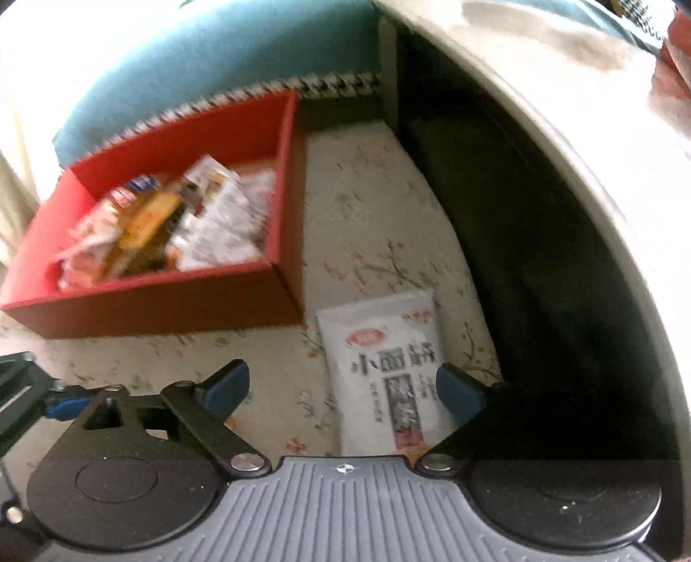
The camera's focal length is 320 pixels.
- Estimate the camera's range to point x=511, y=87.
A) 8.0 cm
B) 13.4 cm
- A) 8.0 cm
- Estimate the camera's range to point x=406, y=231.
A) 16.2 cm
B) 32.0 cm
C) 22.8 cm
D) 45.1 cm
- C) 22.8 cm
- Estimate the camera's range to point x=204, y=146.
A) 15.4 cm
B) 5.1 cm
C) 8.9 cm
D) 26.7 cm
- D) 26.7 cm
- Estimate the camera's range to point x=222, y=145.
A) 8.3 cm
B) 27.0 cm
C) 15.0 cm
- B) 27.0 cm
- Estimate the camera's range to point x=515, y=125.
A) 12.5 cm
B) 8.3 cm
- B) 8.3 cm
